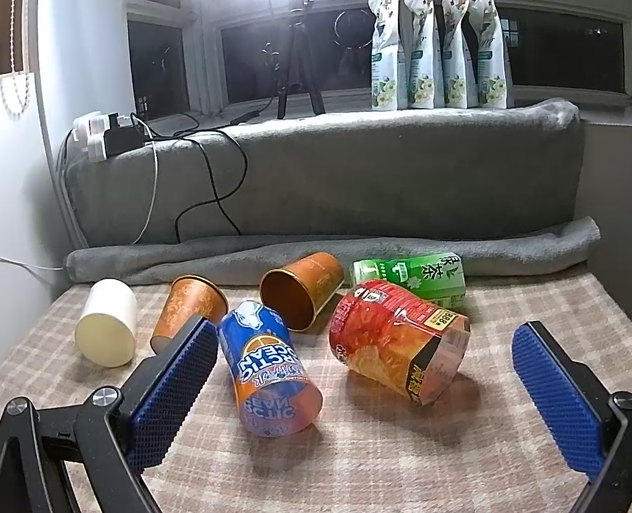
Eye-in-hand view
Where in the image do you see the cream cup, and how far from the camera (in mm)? (107,330), 340 mm
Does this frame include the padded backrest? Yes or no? Yes
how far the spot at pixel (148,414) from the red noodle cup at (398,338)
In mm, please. Just about 208 mm.
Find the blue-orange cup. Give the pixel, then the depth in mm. (266,371), 254 mm
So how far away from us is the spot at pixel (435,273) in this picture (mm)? It's roughly 355 mm from the lens.
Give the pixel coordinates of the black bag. I can't spot any black bag.
